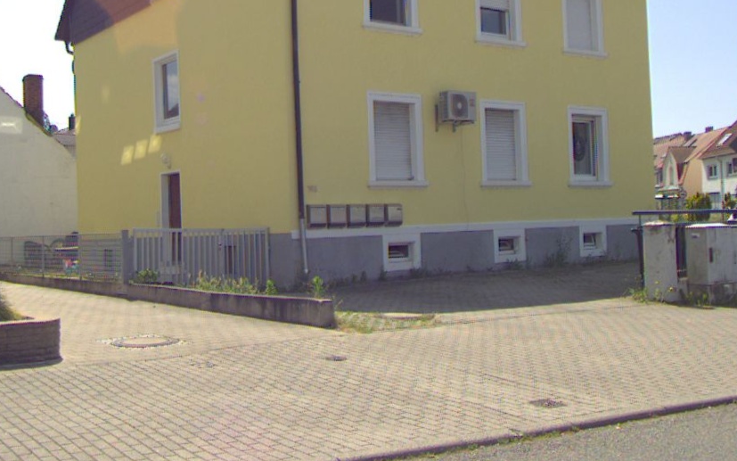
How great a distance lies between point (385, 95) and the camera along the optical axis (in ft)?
59.5

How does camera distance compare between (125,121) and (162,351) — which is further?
(125,121)

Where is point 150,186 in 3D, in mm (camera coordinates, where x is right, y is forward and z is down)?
(-5140, 20193, -987)

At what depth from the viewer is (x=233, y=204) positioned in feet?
57.3

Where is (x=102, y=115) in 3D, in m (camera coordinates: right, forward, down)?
(-6.94, 22.12, -2.88)

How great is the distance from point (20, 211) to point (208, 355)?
22.1m

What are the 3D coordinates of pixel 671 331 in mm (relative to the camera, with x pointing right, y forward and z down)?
(3191, 10137, 1032)

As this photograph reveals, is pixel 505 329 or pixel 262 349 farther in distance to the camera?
pixel 505 329

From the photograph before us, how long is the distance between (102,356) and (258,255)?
8775 millimetres

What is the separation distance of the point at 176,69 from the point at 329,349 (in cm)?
1210

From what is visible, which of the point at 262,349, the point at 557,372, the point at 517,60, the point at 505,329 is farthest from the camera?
the point at 517,60

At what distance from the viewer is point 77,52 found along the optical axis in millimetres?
23216

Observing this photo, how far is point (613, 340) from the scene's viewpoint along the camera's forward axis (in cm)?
949

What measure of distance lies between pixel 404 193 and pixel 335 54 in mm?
3091

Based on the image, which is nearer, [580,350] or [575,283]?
[580,350]

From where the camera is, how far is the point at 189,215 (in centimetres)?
1880

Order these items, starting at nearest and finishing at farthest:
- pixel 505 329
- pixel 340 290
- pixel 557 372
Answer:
pixel 557 372, pixel 505 329, pixel 340 290

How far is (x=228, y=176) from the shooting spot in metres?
17.6

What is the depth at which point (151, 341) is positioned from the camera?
8893 millimetres

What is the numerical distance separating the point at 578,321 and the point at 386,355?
3.19m

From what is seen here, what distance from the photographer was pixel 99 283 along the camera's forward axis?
15.1 m

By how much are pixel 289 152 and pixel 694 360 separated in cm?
913

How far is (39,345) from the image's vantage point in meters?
8.10
